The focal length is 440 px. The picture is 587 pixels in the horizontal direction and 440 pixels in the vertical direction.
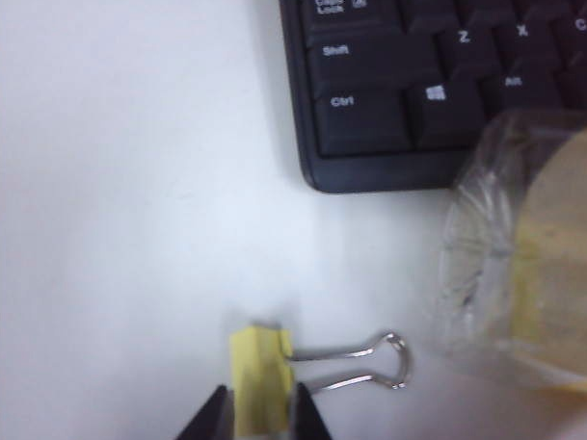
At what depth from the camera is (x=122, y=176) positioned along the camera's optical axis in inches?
5.96

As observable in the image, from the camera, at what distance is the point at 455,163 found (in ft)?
0.422

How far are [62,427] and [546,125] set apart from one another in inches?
5.51

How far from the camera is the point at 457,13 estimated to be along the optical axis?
0.458ft

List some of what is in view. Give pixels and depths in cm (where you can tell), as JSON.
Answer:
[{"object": "round transparent plastic box", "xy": [530, 269]}, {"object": "yellow clip", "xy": [259, 375], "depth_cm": 11.7}]

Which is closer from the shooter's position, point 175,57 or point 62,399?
point 62,399

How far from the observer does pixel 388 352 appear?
0.124 metres

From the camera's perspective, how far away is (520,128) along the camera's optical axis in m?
0.090

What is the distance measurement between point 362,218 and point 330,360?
0.151 feet

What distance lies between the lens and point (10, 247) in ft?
0.466

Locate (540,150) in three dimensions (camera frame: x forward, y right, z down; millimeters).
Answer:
(87, 50, -14)

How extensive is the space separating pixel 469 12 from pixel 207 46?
97 mm

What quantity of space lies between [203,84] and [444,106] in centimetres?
8.9

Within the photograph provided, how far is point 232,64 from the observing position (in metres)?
0.170

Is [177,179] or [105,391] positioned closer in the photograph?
[105,391]

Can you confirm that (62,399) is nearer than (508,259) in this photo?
No

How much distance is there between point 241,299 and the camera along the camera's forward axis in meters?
0.132

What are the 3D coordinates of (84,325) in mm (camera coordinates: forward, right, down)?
(131, -61, 31)
